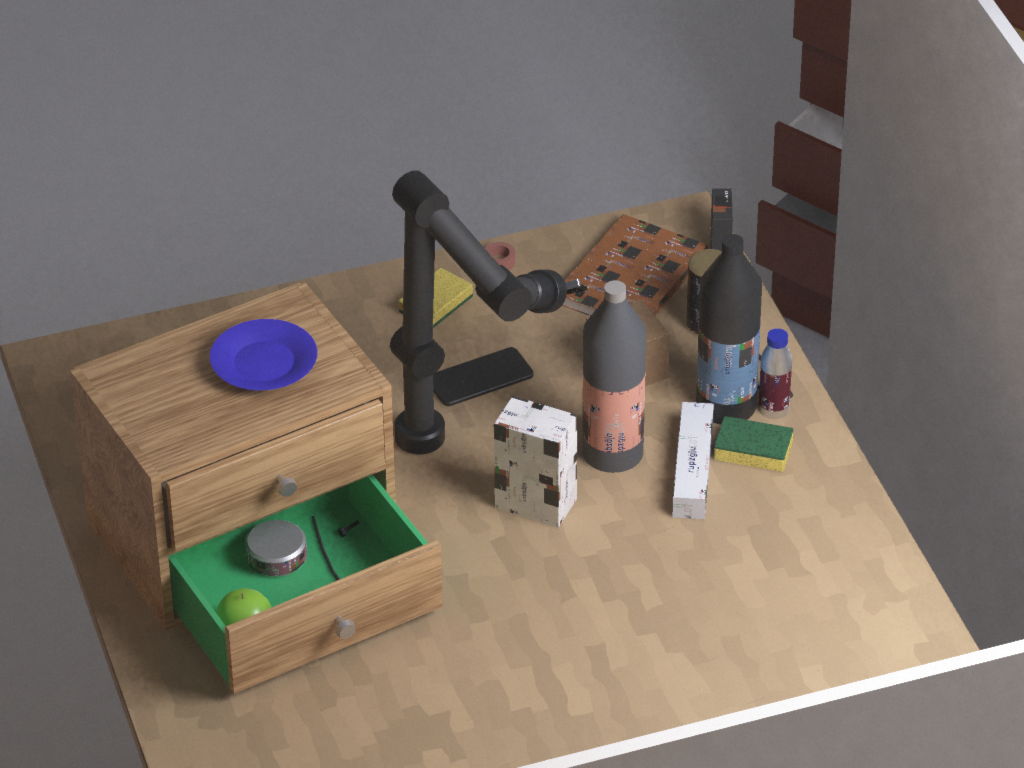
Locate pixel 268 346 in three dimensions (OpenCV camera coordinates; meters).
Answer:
(-0.333, -0.051, 5.122)

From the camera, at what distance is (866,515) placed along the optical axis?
208.02 inches

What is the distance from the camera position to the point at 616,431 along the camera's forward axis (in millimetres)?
5299

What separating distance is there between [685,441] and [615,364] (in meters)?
0.197

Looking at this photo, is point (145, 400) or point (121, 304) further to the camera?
point (121, 304)

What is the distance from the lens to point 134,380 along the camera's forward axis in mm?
5078

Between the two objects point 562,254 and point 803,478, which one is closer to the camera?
point 803,478

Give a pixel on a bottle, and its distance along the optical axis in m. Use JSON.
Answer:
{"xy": [775, 376], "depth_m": 5.378}

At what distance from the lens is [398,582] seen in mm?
5056

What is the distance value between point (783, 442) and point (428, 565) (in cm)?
60.0

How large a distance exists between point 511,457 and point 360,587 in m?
0.331

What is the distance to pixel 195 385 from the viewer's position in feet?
16.633

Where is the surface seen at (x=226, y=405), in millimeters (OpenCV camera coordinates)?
(-385, 29, 5039)

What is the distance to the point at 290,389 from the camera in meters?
5.062

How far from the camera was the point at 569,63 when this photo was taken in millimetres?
7594

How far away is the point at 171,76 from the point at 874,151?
2235mm

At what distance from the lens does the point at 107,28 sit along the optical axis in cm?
769.4

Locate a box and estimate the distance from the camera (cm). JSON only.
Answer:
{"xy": [693, 460], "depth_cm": 531.1}
